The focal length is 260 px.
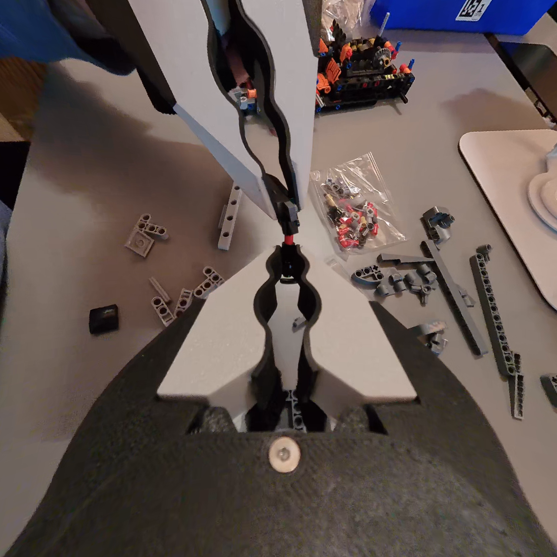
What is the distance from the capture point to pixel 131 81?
0.911ft

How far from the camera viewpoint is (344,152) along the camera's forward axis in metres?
0.274

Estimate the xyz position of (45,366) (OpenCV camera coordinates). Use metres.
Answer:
(-0.149, 0.056, 0.176)

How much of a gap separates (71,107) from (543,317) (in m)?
0.475

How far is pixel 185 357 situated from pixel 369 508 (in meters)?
0.053

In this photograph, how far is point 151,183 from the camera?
0.770 ft

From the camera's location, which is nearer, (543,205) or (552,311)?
(552,311)

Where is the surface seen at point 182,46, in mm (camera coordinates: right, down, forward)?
(-37, -90, 102)

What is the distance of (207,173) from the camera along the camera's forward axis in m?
0.245

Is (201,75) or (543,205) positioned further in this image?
(543,205)

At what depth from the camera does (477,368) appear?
0.667ft

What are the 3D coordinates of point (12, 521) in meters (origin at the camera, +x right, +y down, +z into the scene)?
(-0.140, 0.128, 0.148)

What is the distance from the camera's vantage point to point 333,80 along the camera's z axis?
27.8 centimetres

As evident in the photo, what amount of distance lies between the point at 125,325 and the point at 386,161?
284mm

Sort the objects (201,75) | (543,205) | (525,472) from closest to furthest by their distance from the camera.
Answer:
(201,75), (525,472), (543,205)

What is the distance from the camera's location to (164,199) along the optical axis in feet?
0.756

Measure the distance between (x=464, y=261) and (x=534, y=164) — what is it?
17.7 centimetres

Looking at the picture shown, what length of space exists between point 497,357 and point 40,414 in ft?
1.046

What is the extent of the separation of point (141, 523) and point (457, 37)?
60.8 centimetres

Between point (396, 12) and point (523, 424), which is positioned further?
point (396, 12)

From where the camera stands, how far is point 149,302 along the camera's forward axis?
19.7cm

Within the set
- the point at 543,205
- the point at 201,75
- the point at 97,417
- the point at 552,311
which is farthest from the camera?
the point at 543,205

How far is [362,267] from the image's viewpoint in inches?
8.54
